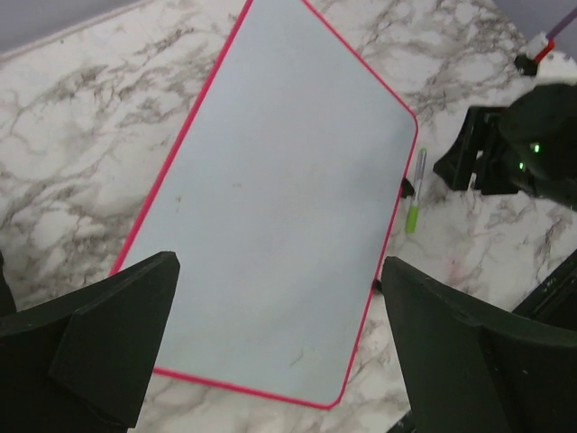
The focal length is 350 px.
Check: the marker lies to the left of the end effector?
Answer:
No.
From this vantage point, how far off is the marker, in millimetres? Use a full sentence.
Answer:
The marker sits 519 millimeters from the camera.
